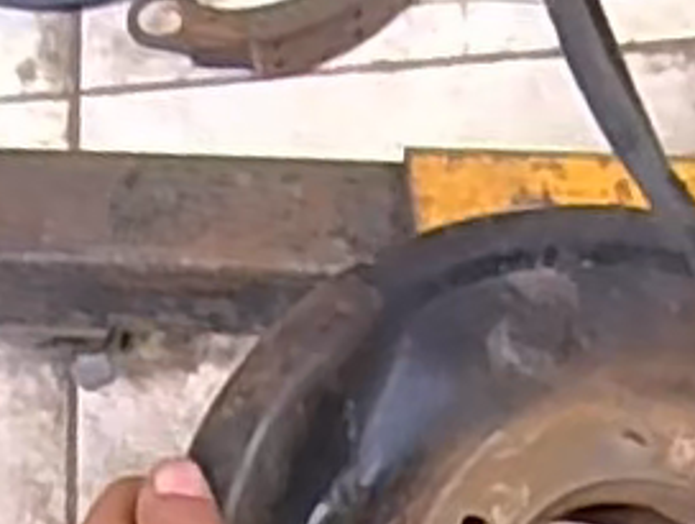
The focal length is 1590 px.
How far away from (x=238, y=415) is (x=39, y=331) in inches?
11.37

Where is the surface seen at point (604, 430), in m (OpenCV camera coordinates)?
(0.076, 0.050, 0.479)

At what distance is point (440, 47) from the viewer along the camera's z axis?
3.073ft

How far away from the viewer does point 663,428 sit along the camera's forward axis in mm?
480

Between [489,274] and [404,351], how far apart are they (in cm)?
3.7

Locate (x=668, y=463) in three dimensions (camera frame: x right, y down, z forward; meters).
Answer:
(0.094, 0.059, 0.474)

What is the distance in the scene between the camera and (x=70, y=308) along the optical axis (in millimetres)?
701

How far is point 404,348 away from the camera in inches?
19.06

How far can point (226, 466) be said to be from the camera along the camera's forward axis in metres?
0.450

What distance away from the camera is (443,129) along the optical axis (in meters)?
0.926

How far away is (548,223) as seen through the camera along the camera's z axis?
1.678 ft

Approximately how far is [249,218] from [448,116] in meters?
0.270

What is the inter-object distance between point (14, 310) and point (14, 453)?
0.439ft

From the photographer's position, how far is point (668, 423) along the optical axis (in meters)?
0.481

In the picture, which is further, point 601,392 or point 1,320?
point 1,320

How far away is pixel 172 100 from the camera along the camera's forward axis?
91.1 cm

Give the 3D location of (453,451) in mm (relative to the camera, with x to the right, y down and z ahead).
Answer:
(31, 56, 475)

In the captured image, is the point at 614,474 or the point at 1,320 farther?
the point at 1,320

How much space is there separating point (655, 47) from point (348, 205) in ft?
1.019
